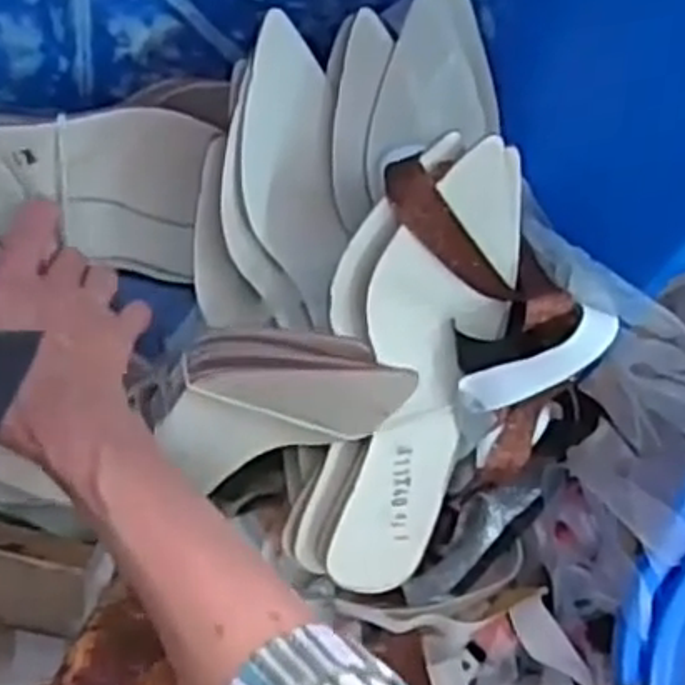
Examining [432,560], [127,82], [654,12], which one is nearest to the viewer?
[654,12]

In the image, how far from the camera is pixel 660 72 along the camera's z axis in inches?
18.80

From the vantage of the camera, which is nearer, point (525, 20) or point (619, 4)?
point (619, 4)

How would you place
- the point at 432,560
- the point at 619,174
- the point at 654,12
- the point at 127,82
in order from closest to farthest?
1. the point at 654,12
2. the point at 619,174
3. the point at 127,82
4. the point at 432,560

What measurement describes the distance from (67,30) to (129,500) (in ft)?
0.934

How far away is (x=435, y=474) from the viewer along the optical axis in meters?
0.564

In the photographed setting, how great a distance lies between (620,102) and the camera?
50.9cm

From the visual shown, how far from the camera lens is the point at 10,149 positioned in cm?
55.2

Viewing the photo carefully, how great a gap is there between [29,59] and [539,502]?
39.3 cm

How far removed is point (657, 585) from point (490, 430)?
0.402 feet

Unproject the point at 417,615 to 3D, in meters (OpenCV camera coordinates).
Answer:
(0.047, 0.170, 0.627)

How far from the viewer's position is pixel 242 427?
546 millimetres

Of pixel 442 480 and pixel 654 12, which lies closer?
pixel 654 12

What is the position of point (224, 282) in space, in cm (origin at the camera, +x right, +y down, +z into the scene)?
(-6.5, -3.3, 57.0)

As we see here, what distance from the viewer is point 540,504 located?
2.068 feet

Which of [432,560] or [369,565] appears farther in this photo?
[432,560]

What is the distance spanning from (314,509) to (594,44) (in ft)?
0.928

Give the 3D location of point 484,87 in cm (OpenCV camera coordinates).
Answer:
(7.7, -13.7, 56.2)

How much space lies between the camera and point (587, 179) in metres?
0.546

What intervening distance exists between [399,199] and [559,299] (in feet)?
0.317

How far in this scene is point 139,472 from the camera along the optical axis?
0.413 m

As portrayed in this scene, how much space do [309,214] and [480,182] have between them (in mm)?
109

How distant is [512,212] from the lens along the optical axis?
1.657 ft
